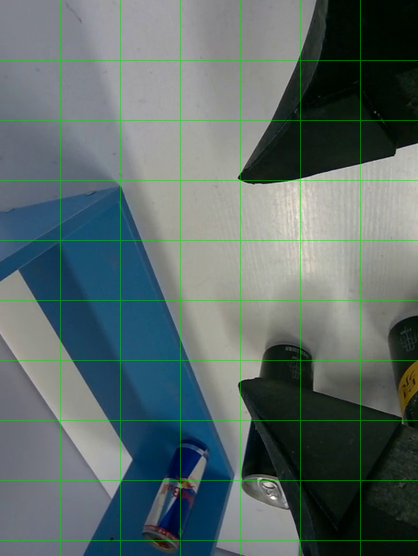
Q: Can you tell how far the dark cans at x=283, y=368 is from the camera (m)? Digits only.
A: 0.347
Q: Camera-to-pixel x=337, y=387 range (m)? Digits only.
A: 0.393
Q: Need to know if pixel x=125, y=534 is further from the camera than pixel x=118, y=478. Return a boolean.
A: False
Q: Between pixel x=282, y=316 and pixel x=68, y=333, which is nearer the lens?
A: pixel x=282, y=316
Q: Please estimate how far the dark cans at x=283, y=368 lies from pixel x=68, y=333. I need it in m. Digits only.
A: 0.311
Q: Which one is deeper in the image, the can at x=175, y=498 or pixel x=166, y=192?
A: can at x=175, y=498
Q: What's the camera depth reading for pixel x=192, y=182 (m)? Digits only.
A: 0.318
